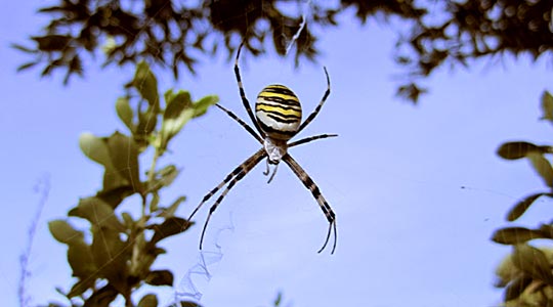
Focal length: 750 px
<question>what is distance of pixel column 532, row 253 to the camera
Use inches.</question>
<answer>9.7in.</answer>
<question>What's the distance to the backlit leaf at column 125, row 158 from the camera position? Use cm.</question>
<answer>23.9cm.</answer>
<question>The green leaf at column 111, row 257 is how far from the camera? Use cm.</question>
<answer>22.3cm.</answer>
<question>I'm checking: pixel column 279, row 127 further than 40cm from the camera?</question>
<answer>No.</answer>
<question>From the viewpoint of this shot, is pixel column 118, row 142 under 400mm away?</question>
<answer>Yes.</answer>
